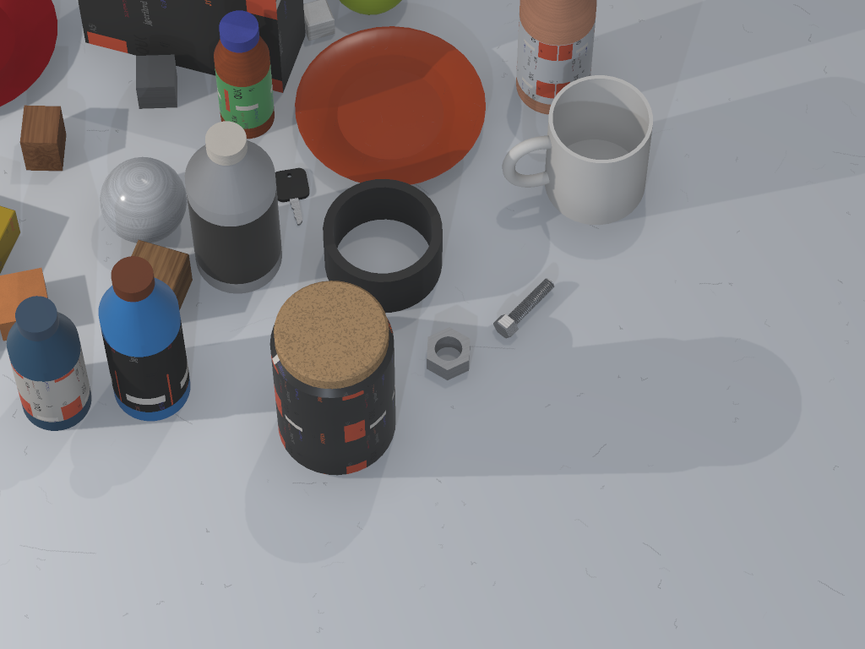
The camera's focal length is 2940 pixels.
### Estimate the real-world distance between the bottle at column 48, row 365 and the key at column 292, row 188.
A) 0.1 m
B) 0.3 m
B

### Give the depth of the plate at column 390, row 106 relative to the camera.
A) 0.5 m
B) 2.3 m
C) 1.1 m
B

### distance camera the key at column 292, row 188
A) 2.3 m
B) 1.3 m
A

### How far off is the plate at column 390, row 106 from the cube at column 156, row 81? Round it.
0.2 m

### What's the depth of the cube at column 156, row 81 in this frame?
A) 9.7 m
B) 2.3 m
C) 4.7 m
B

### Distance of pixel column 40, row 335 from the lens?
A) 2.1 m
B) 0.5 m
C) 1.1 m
A

